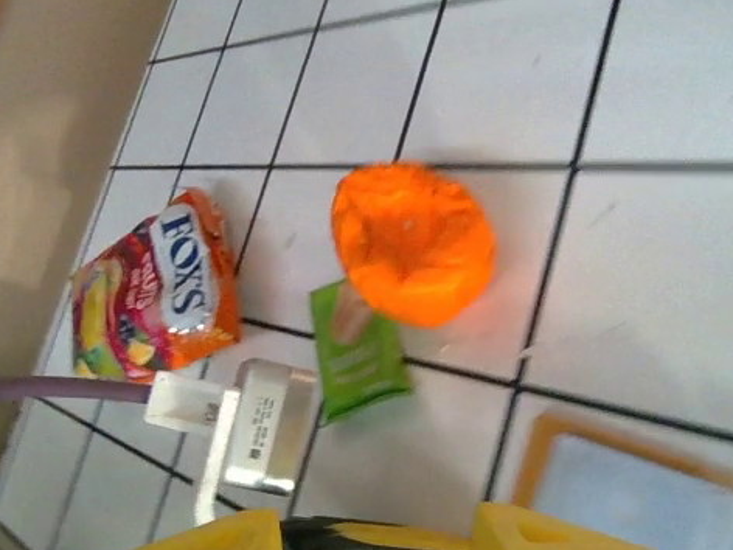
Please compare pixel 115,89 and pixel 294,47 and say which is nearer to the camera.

Pixel 294,47, I think.

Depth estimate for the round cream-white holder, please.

I don't see a round cream-white holder.

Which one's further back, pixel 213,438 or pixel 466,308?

Pixel 466,308 is deeper.

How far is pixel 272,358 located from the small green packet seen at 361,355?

They're about 7.5cm apart.

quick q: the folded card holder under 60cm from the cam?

I can't find the folded card holder in this picture.

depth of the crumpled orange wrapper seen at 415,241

24.9cm from the camera.

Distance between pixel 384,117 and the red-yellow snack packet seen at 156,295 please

About 16.9cm.

